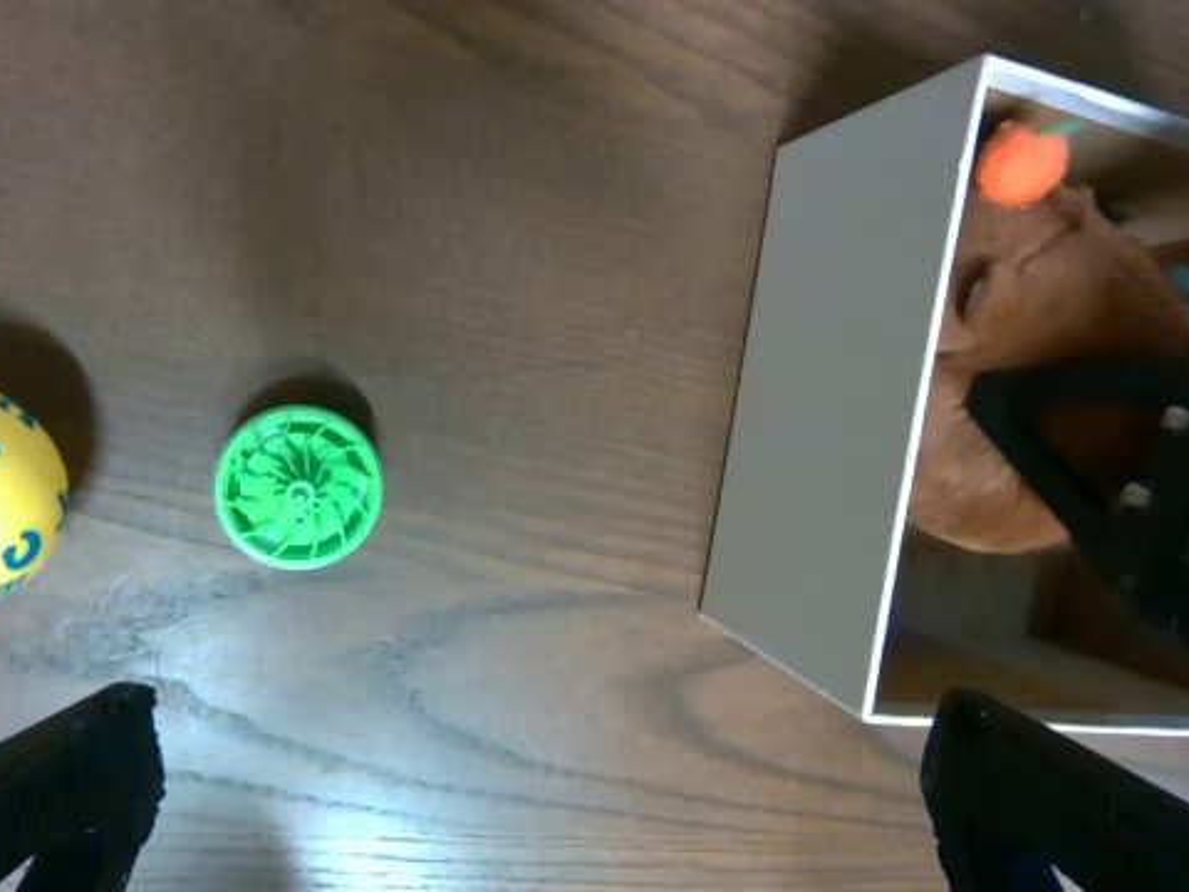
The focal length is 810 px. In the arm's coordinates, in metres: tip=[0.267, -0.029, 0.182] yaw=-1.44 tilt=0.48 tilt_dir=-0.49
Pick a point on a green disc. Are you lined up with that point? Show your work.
Green disc: pixel (296, 486)
Going straight down, the gripper lands at: (374, 515)
Offset right in the image ~ -0.024 m
Offset up in the image ~ 0.009 m
Image right, in the arm's axes = (cos(yaw), sin(yaw)) = (cos(-1.44), sin(-1.44)) = (0.130, -0.991)
Image up, in the arm's axes = (-sin(yaw), cos(yaw)) = (0.991, 0.130)
Move = offset right * image right + offset up * image up = -0.024 * (0.130, -0.991) + 0.009 * (0.991, 0.130) = (0.006, 0.025) m
New position = tip + move = (0.267, -0.029) + (0.006, 0.025) = (0.273, -0.004) m
Distance to move = sqrt(0.006**2 + 0.025**2) = 0.026 m
Lined up (within 0.02 m)? 0.026 >= 0.02, so no
